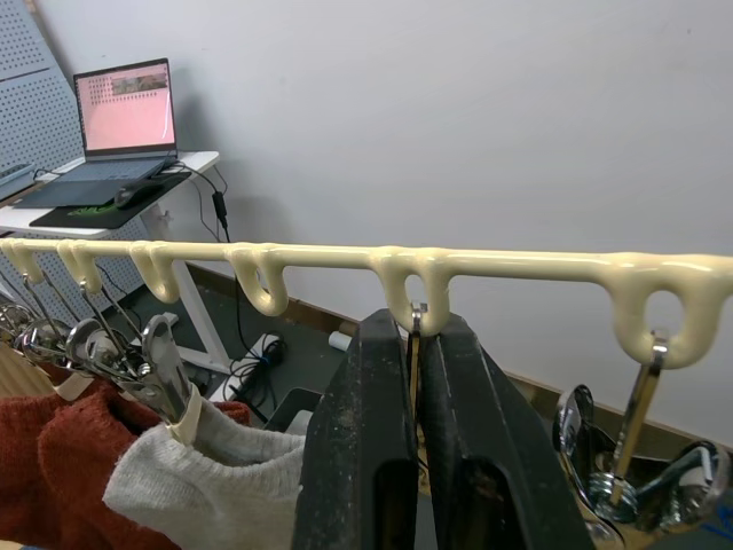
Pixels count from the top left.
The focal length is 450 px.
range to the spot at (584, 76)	26.0 inches
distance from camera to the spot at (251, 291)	3.9 inches
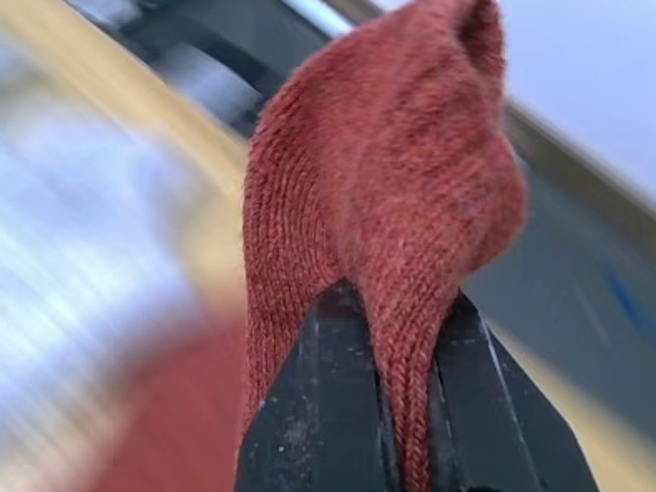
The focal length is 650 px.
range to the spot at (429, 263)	2.9 inches
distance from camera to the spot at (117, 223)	8.6 inches
